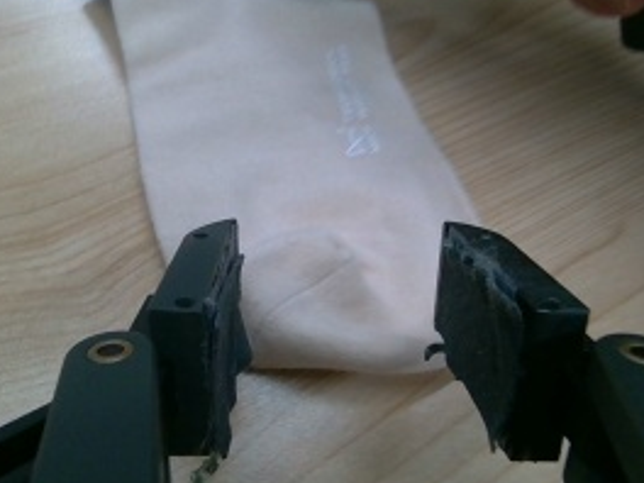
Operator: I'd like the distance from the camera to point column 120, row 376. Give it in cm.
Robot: Around 6.2 centimetres.
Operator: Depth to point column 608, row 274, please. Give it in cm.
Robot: Around 15.0 centimetres.
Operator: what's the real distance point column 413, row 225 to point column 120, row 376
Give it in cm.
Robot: Around 8.5 centimetres.
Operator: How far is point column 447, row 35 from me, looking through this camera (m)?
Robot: Around 0.192 metres.
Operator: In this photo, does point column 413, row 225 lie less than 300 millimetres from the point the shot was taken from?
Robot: Yes.
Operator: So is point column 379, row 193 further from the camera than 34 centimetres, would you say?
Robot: No.
